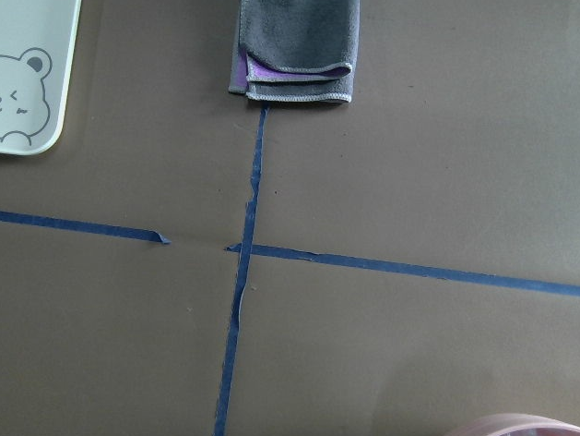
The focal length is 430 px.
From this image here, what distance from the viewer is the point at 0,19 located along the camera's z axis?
0.429 meters

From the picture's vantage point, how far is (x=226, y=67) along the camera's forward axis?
425mm

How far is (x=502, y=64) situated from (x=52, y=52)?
0.450 meters

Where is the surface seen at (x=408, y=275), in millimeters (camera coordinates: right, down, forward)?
(114, 56, 411)

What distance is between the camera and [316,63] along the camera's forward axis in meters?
0.410

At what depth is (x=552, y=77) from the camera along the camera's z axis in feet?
1.386

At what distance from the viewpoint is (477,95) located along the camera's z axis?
0.422m

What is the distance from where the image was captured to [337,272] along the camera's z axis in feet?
1.349

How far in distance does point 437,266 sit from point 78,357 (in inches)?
13.95

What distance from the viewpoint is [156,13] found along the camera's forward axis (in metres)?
0.430

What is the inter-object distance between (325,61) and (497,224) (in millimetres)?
228

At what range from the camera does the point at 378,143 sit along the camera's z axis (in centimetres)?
42.0

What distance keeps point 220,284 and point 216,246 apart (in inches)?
1.48

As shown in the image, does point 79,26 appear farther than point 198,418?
Yes

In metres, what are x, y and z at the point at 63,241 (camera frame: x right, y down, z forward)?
(-0.220, 0.023, 0.414)

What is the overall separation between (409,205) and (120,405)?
1.102 ft

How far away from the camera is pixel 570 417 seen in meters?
0.400

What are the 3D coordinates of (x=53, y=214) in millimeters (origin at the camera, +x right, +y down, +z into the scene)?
(-230, -3, 416)

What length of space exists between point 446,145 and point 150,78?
30.0cm
